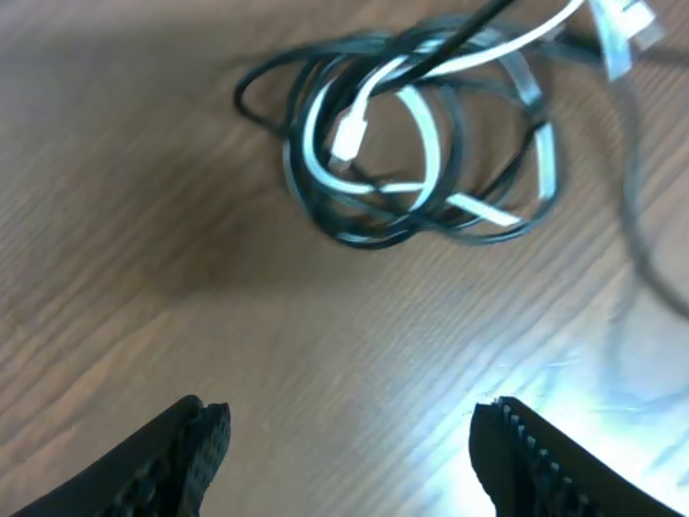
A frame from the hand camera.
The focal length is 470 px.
distance from the white plug located at (350,140) to the spot at (362,162):
0.6 in
sensor-to-spot at (340,371) distance:
10.3 in
the spot at (365,369) range from camera:
10.2 in
the spot at (362,162) depth estimate:
10.7 in
the white plug located at (350,140) distance from lens:
10.5 in
